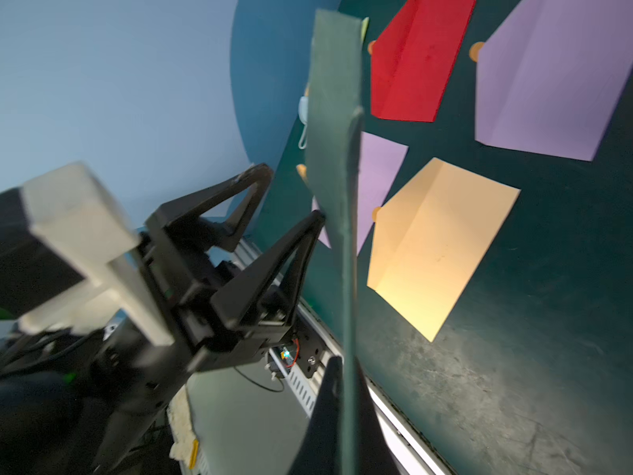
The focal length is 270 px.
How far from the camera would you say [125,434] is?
17.0 cm

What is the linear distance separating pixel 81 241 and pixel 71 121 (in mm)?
563

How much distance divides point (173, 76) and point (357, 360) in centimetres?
63.8

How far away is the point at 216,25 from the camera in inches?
21.15

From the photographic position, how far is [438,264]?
37.5cm

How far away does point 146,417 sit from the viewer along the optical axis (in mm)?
175

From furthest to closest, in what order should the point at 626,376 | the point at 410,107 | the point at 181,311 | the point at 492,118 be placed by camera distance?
the point at 410,107 > the point at 492,118 > the point at 626,376 > the point at 181,311

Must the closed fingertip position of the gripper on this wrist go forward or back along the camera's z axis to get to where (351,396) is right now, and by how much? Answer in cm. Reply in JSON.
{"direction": "back", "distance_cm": 2.1}

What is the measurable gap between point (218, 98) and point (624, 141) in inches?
26.49

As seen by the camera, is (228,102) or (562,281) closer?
(562,281)

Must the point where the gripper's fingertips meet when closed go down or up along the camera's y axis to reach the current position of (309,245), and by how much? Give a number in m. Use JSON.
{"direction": "up", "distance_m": 0.041}

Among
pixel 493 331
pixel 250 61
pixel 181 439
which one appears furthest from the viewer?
pixel 181 439

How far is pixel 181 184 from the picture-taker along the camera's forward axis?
0.635 metres

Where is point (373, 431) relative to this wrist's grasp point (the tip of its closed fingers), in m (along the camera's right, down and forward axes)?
(0.007, -0.002, -0.032)

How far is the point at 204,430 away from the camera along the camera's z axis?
0.745 m

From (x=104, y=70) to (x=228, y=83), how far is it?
8.51 inches

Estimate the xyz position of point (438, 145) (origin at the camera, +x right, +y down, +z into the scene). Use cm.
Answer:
(19.1, -13.5, 39.7)

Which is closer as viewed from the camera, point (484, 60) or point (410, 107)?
point (484, 60)

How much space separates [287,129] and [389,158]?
35.6 centimetres

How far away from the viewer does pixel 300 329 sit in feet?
1.787

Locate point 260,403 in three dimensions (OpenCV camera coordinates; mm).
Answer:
(-117, 330, 605)

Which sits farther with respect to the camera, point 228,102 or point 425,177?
point 228,102

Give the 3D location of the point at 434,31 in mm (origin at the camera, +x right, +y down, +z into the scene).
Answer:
(203, -328, 425)

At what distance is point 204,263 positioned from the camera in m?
0.176

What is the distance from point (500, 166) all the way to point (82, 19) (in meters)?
0.678

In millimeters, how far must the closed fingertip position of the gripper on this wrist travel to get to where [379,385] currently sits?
370

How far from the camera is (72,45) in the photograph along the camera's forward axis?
44.9 centimetres
